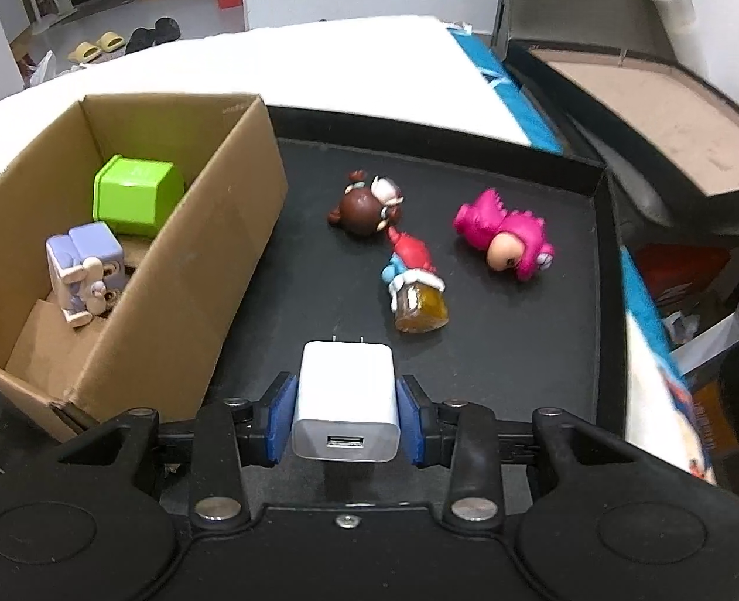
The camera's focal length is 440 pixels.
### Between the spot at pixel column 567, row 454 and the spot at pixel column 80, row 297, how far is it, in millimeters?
258 millimeters.

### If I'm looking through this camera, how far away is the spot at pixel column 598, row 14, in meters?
0.553 meters.

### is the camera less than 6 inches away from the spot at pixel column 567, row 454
Yes.

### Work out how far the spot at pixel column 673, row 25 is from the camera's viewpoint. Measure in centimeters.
52.1 centimeters.

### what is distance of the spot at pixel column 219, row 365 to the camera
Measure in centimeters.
23.9 centimeters.

